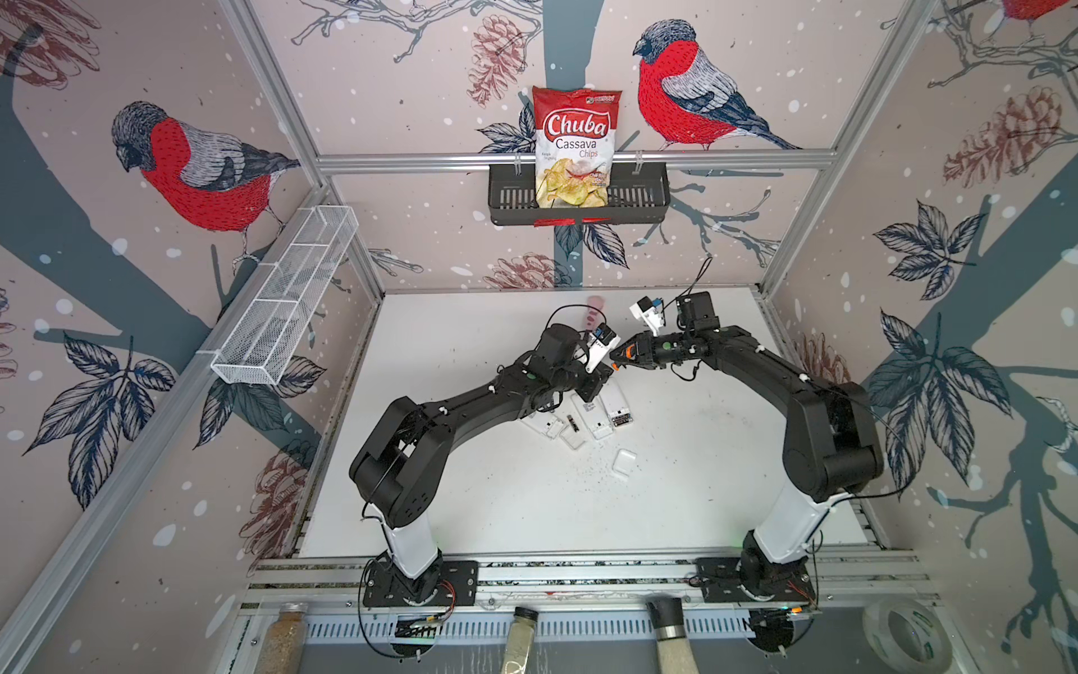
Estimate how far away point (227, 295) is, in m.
0.721
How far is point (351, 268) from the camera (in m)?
1.154
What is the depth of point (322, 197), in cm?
95.6
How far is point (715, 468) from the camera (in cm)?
89.1
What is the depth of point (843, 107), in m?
0.880
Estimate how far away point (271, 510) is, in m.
0.811
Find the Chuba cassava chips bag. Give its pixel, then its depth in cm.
(575, 131), 84.1 cm
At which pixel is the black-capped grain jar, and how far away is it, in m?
(663, 609), 0.681 m
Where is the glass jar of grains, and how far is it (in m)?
(285, 640), 0.658 m
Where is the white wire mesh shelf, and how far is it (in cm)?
(259, 343), 72.0 cm
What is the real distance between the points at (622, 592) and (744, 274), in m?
0.930
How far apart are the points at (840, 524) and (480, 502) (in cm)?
72.2
